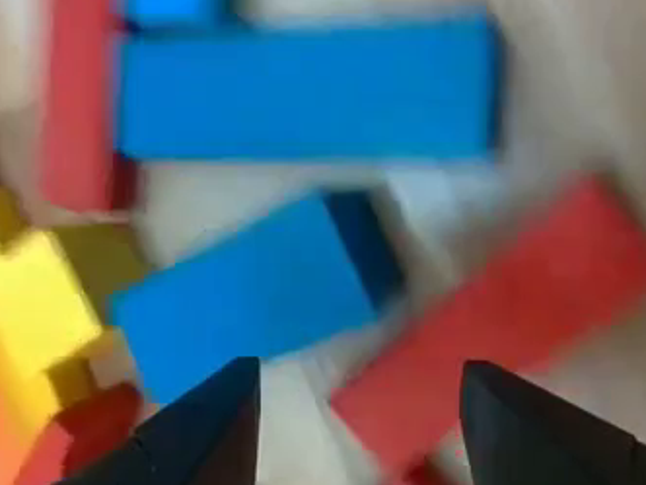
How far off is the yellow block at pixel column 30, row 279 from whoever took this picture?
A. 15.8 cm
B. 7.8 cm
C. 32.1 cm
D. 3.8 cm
A.

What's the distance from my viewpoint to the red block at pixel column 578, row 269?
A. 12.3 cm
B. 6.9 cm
A.

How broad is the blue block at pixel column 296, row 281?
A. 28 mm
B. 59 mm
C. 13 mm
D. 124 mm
A.

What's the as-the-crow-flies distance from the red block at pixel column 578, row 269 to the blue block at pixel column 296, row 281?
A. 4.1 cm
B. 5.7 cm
B.

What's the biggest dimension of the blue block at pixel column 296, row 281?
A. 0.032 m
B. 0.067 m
B.

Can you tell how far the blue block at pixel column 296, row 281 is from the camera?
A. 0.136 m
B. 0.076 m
A.

